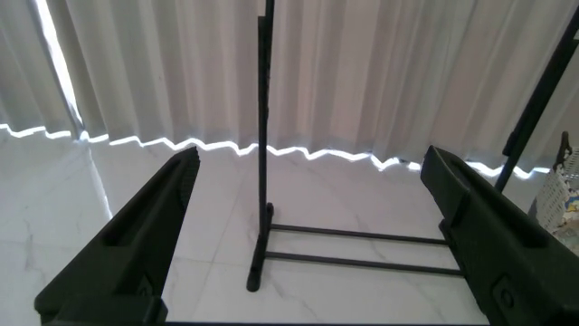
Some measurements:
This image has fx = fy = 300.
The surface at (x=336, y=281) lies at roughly 94.5 cm from the camera.
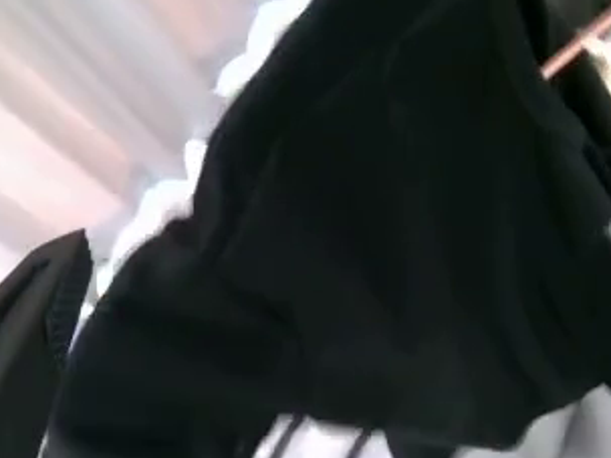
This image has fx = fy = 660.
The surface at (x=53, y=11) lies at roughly 131.1 cm from the camera.
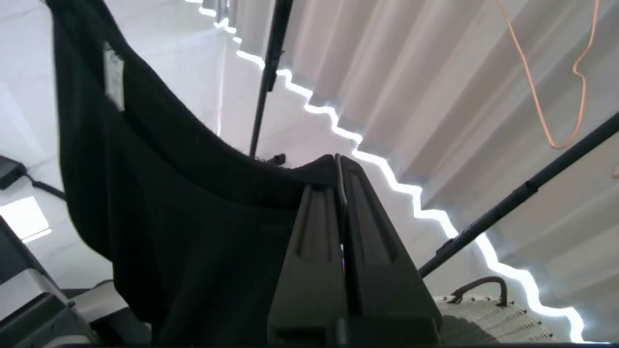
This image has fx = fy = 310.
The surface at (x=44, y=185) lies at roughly 103.7 cm from the camera.
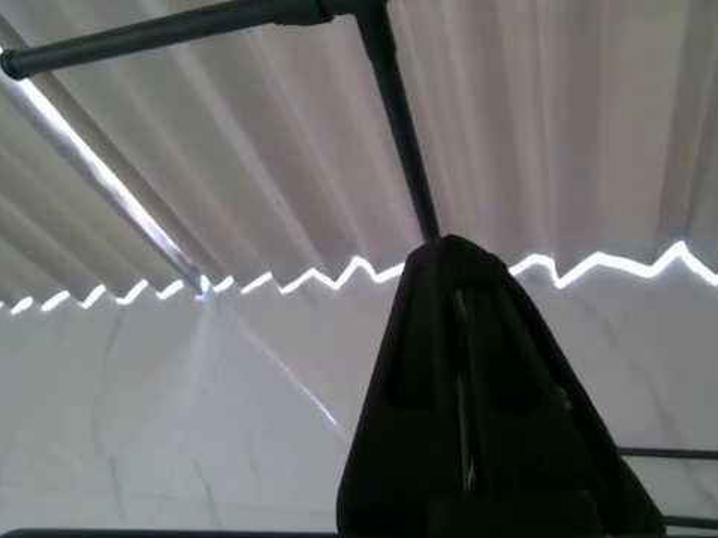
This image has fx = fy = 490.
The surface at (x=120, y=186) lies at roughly 147.1 cm from the camera.
